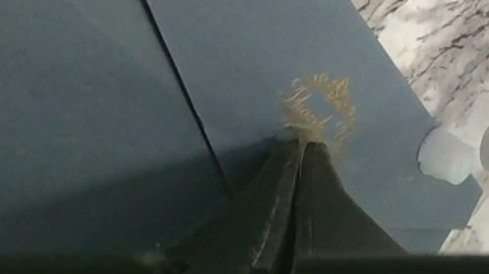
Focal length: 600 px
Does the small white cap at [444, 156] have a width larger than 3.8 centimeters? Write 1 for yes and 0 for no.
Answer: 0
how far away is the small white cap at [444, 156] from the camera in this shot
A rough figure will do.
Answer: 19 centimeters
